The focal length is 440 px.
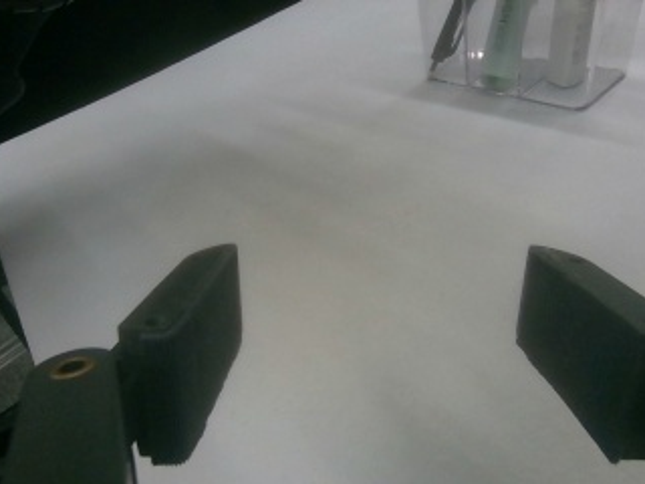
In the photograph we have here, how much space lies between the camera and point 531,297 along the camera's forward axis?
0.093 m

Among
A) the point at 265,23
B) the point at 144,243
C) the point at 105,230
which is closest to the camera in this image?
the point at 144,243

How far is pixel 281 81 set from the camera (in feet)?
1.349

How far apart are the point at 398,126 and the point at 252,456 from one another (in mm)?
227

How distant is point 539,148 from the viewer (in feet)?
0.806

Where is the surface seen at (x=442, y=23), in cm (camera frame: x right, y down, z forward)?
(8.4, -15.2, 29.9)

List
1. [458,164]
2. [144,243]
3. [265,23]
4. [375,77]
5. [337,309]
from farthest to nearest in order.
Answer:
[265,23], [375,77], [144,243], [458,164], [337,309]

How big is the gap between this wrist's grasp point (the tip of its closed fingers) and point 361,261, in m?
0.105

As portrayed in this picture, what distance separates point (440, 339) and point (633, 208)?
0.113 meters

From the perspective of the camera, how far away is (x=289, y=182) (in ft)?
0.932

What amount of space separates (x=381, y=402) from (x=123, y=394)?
11.3 cm

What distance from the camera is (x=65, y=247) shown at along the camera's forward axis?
0.295m

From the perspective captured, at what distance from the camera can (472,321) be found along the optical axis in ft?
0.574

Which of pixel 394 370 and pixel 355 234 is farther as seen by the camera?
pixel 355 234

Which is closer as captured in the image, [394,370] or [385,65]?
[394,370]

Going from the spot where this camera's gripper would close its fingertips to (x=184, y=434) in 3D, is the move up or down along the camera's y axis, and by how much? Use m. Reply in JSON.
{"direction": "down", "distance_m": 0.024}

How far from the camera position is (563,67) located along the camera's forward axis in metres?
0.251

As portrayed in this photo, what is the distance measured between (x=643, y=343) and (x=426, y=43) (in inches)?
12.16

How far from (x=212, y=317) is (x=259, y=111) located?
31.9 cm

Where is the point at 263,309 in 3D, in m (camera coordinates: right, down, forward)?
(-0.028, 0.032, 0.210)

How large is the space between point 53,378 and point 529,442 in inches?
5.36

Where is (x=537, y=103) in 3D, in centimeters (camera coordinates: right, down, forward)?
(14.0, -9.0, 27.9)

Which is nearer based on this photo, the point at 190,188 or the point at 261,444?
the point at 261,444

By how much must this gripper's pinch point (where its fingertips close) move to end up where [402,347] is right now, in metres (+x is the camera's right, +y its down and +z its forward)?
(0.019, 0.036, 0.063)

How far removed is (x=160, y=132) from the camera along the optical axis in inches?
15.47

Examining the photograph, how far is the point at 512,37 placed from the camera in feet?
0.866

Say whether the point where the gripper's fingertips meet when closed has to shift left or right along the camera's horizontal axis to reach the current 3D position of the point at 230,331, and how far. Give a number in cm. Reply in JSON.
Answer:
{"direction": "left", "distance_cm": 3.2}
